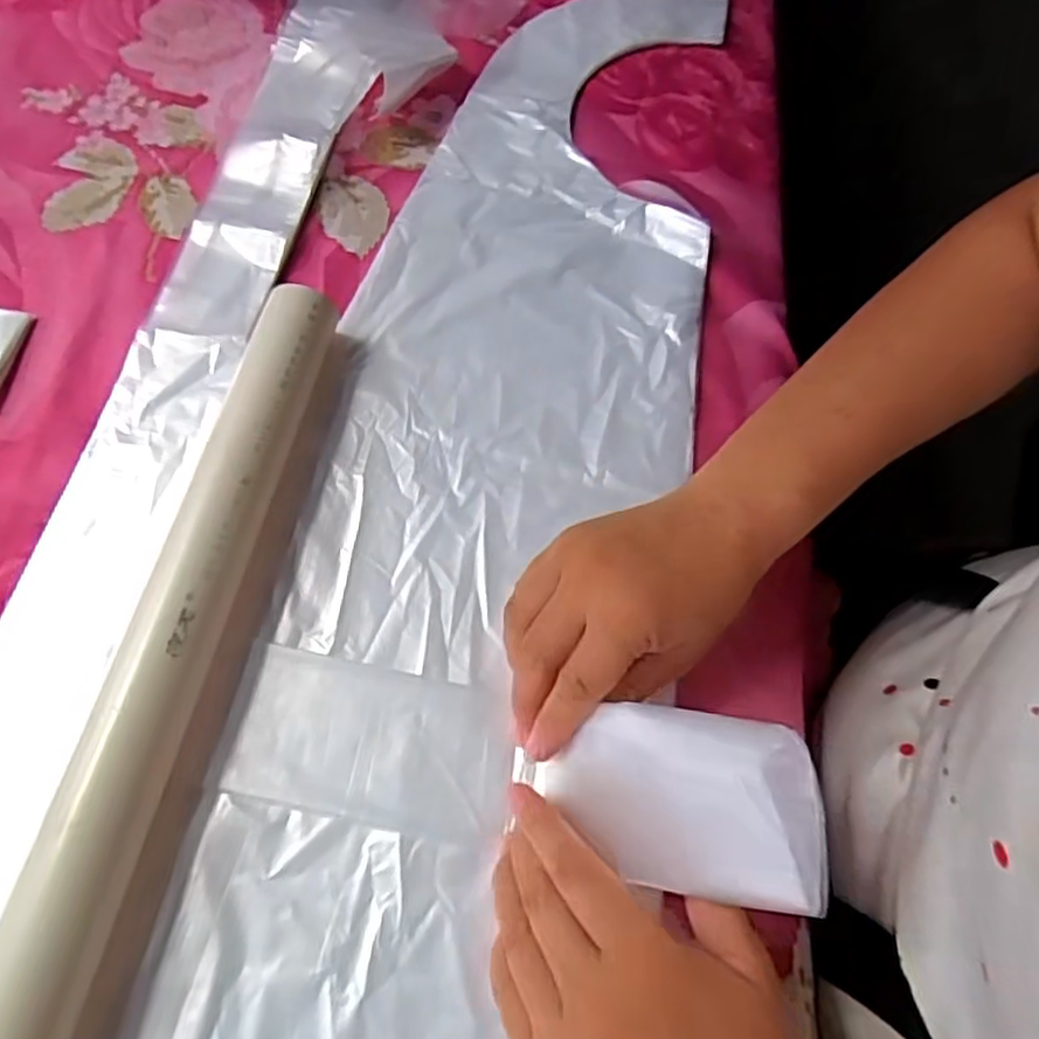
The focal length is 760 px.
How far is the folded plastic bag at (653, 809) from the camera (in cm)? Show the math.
Edge pixels: (513, 779), (826, 831)
True span ≈ 11.5 cm
Span in pixels = √((826 − 513)² + (831 − 779)²) = 317 px
Depth = focal length × true span / span in pixels = 760 × 11.5 / 317 = 27.6 cm
